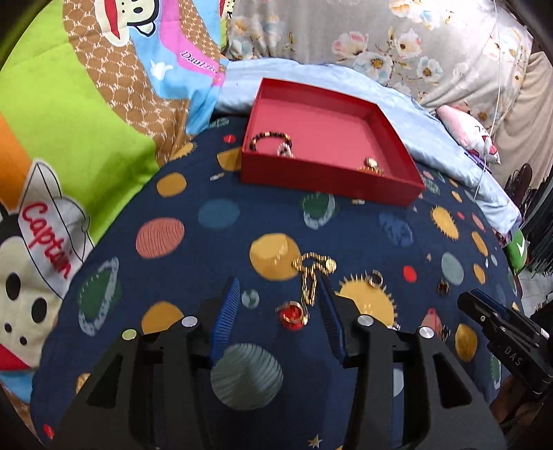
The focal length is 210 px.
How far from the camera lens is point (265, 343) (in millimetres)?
132

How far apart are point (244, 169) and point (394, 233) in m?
0.189

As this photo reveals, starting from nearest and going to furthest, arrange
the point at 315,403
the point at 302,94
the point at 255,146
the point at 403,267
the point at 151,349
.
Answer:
the point at 151,349 < the point at 315,403 < the point at 403,267 < the point at 255,146 < the point at 302,94

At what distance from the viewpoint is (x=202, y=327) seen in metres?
0.073

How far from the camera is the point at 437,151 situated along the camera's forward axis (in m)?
0.437

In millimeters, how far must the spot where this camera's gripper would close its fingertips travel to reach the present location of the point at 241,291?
40

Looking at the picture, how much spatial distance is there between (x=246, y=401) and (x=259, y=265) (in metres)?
0.108

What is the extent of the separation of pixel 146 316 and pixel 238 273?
3.23 inches

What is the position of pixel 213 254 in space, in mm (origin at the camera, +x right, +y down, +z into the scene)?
(-53, 25, 173)

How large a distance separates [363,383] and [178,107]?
15.56 inches

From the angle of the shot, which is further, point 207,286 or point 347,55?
point 347,55

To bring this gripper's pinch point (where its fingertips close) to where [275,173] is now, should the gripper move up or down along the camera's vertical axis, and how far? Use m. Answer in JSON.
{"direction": "up", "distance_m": 0.091}

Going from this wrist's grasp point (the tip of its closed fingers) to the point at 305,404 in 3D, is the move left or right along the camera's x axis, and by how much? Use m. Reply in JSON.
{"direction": "right", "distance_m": 0.019}

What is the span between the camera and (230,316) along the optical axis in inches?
3.64

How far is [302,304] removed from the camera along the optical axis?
15.6 centimetres

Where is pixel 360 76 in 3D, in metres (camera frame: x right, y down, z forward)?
(0.443, -0.787, 0.859)

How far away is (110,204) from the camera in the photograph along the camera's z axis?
176mm

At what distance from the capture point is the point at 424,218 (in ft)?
0.853

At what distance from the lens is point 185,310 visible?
136 mm

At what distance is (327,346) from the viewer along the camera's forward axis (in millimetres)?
135

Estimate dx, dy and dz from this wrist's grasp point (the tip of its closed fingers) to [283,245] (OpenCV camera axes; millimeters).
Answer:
(6, -17, 61)

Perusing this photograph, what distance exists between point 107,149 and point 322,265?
247mm

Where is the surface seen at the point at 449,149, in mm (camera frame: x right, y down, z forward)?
(610, -268, 531)

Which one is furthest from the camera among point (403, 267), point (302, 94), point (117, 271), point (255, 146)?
point (302, 94)

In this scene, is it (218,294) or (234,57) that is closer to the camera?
(218,294)

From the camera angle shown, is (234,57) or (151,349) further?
(234,57)

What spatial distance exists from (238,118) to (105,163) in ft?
0.928
